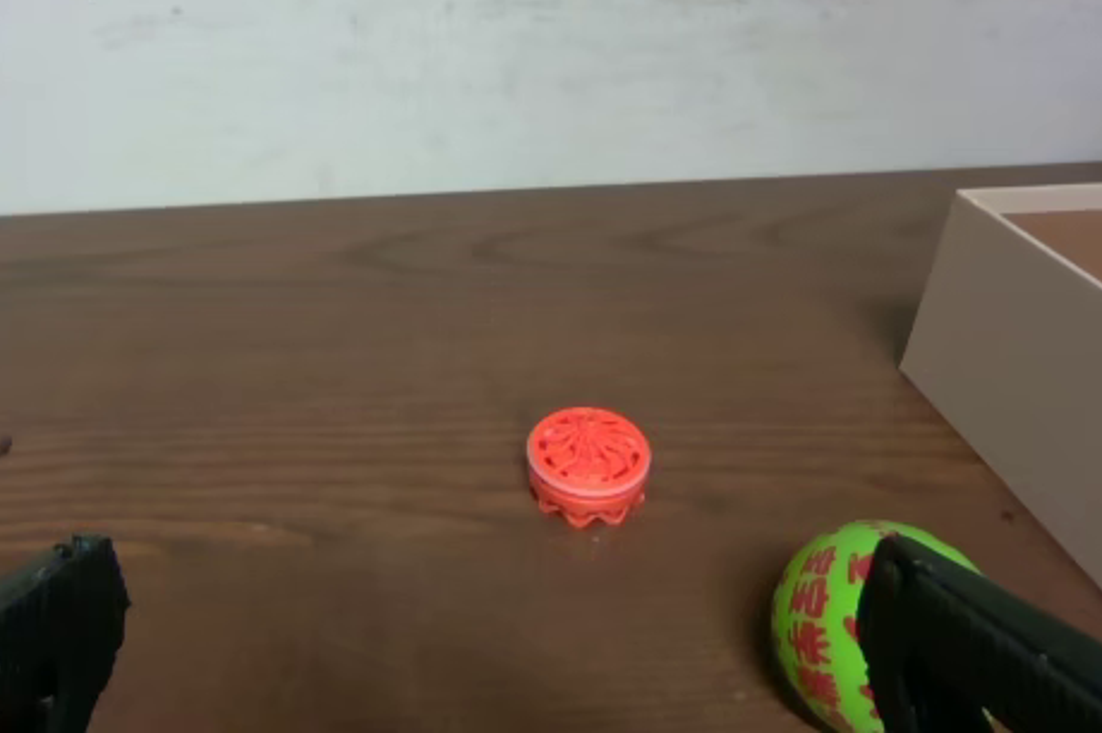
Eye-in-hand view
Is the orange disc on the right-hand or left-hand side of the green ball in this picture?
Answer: left
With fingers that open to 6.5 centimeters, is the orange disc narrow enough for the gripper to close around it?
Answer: yes
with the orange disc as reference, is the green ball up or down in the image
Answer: down
